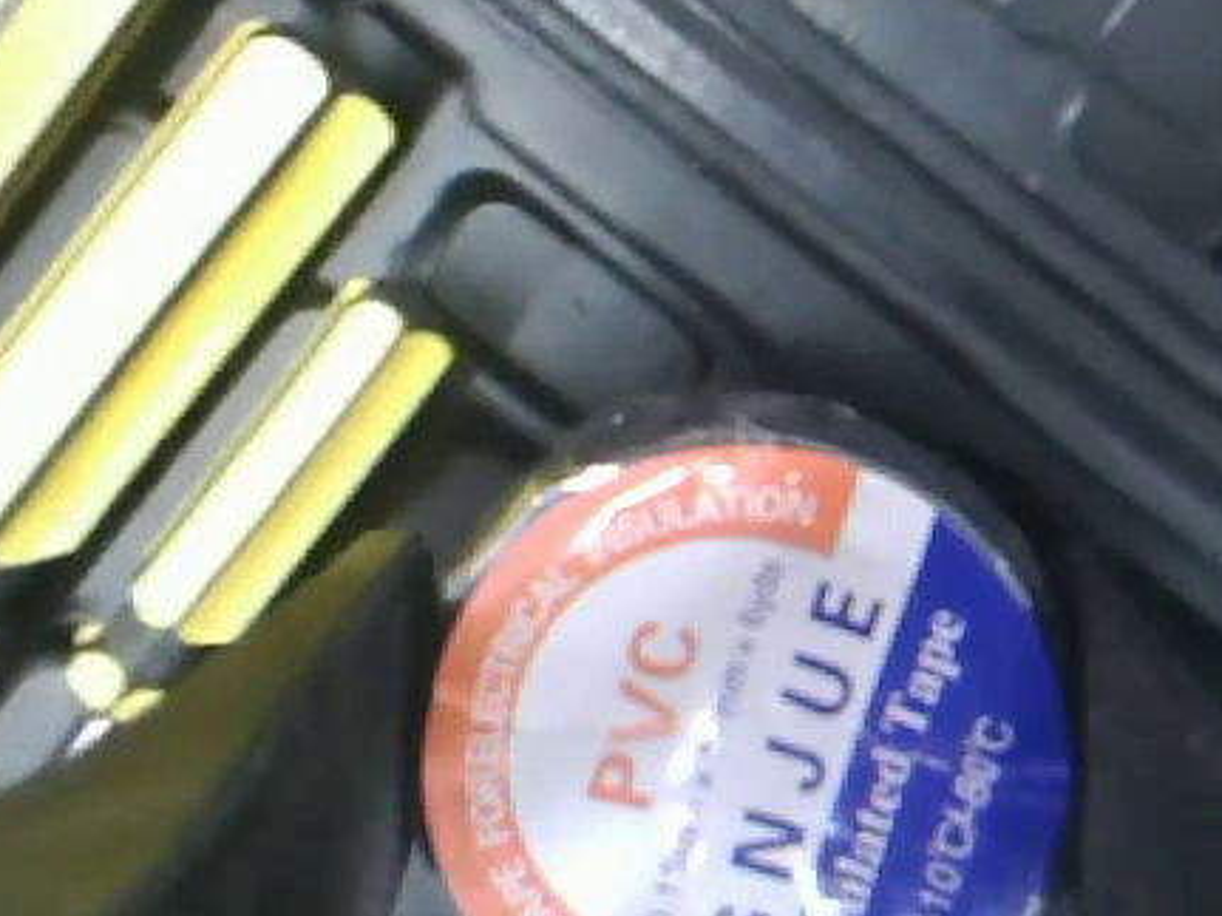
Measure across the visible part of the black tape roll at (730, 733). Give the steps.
Real size: about 5.0 cm
Edges: (426, 728), (1070, 728)
Size in pixels = 1070 - 426 = 644 px
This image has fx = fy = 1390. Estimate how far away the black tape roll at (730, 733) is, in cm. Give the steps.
Distance = focal length * real size / size in pixels = 1390 * 5.0 / 644 = 10.8 cm
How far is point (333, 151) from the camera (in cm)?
14.2
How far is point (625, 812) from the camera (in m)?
0.106
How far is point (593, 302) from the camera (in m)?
0.150
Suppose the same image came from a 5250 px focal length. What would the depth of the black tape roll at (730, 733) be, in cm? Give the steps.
Distance = focal length * real size / size in pixels = 5250 * 5.0 / 644 = 40.8 cm
